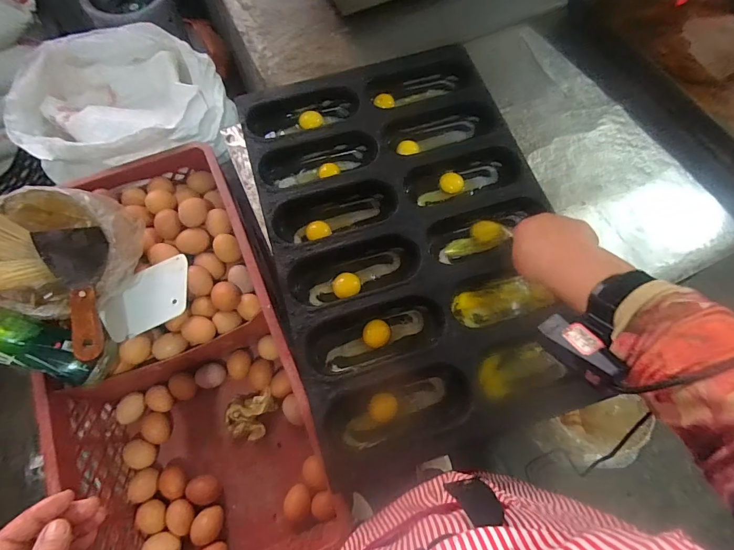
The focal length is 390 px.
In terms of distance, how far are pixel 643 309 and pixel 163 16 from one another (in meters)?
1.059

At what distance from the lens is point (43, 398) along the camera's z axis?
1.711ft

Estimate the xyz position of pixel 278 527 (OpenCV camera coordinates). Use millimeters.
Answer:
(-140, 399, 621)

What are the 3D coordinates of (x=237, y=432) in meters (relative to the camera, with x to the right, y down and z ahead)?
(-0.215, 0.262, 0.652)

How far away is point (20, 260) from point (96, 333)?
0.155m

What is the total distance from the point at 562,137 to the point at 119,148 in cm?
73.7

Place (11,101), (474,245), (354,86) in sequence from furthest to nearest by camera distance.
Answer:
(11,101) > (354,86) > (474,245)

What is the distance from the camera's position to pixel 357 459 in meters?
0.485

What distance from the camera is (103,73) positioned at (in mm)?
796

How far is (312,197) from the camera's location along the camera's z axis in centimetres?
59.1

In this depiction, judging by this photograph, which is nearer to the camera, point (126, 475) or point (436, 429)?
point (436, 429)

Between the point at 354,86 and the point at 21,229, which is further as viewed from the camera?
the point at 354,86

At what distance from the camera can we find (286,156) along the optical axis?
0.632m

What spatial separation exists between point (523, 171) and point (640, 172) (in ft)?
0.739

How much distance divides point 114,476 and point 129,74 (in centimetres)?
77.0

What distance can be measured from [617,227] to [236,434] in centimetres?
68.9

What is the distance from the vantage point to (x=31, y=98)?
0.744 meters

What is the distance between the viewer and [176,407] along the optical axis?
2.184 ft

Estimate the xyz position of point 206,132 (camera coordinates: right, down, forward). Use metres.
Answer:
(-0.295, -0.262, 0.723)

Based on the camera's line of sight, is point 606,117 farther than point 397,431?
Yes

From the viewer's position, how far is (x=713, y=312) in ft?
0.911

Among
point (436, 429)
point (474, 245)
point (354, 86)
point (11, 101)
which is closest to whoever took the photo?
point (436, 429)

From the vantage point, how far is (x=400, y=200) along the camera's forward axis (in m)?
0.571
